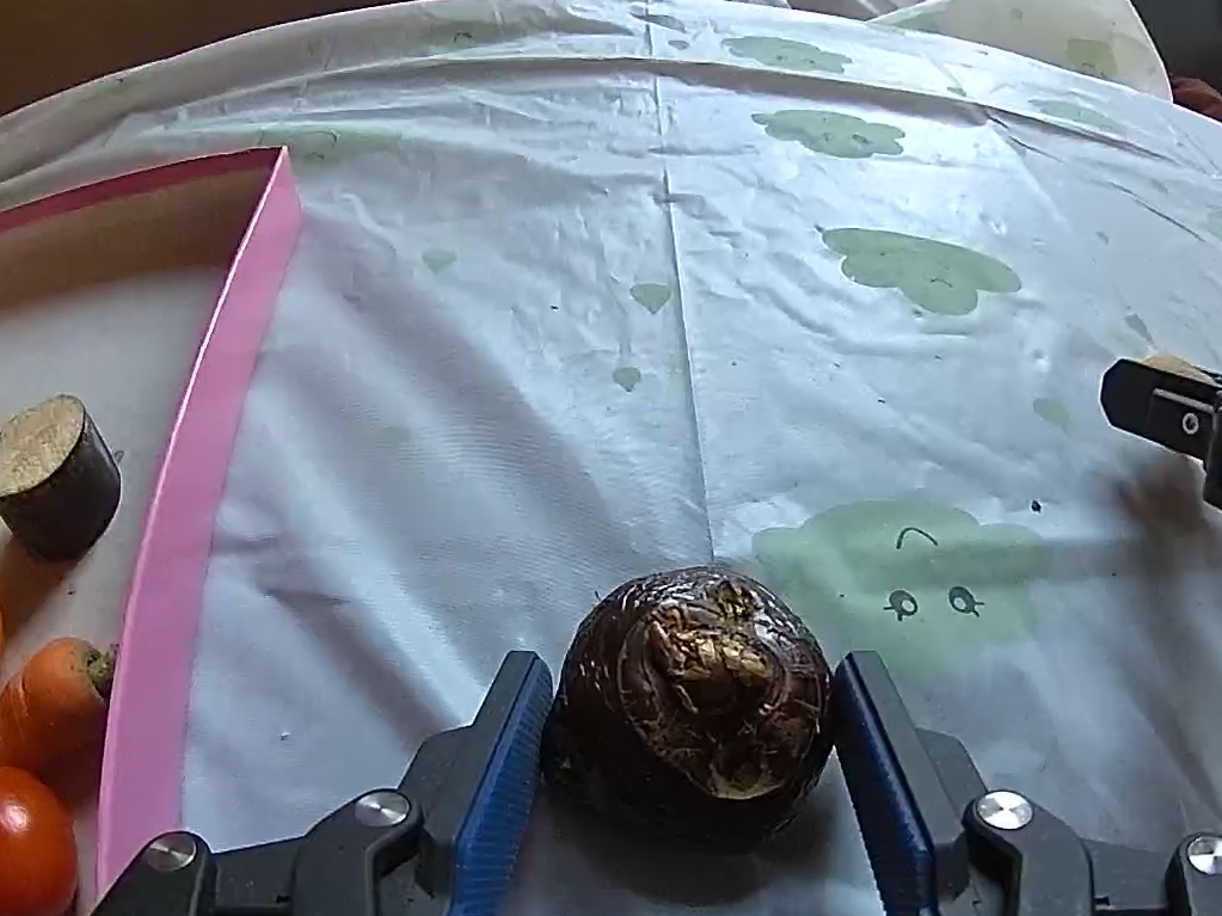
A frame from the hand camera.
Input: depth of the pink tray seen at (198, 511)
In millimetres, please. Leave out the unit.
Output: 128
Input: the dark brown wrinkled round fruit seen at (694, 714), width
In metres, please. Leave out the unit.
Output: 0.043
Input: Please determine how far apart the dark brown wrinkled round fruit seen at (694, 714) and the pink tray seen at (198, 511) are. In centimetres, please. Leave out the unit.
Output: 10.9
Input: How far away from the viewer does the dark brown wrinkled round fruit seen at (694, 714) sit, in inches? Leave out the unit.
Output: 4.0
